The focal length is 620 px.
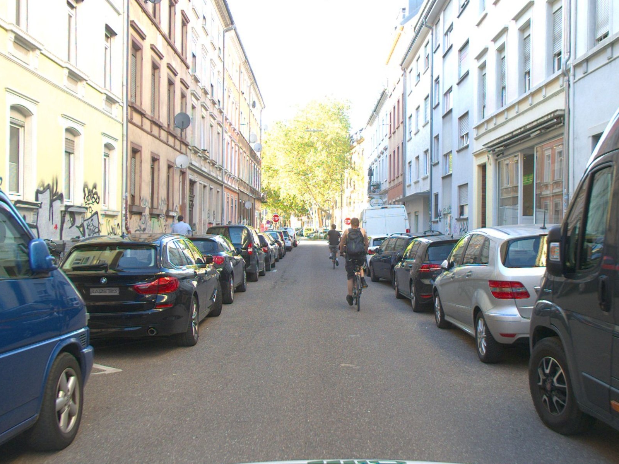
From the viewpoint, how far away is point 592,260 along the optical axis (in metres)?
4.35

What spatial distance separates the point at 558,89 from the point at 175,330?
11.6 meters

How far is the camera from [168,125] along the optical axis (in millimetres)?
26126

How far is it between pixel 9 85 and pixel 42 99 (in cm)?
152

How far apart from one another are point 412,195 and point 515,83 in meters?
15.2

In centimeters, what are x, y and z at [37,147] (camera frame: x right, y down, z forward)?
(-579, -172, 1343)

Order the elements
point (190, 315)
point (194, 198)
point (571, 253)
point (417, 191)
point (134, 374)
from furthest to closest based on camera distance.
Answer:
1. point (417, 191)
2. point (194, 198)
3. point (190, 315)
4. point (134, 374)
5. point (571, 253)

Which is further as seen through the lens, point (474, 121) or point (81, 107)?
point (474, 121)

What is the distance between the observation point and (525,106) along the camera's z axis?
17.6 m

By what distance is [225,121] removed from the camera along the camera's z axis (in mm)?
42049

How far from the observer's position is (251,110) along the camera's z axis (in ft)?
193

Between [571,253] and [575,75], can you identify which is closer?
[571,253]

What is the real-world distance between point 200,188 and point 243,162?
64.8ft

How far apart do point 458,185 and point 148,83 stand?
502 inches

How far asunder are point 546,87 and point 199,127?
20.5 meters

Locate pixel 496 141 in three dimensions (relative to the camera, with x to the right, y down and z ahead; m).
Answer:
(5.81, -2.68, 19.24)

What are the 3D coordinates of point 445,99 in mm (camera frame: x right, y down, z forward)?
(6281, -5860, 28766)

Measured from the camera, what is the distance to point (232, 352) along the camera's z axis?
803cm

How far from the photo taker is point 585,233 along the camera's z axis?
445cm

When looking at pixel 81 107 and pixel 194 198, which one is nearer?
pixel 81 107

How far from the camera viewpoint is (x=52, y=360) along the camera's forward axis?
168 inches

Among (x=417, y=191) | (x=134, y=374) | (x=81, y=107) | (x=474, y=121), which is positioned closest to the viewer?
(x=134, y=374)

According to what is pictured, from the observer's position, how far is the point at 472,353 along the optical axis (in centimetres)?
810
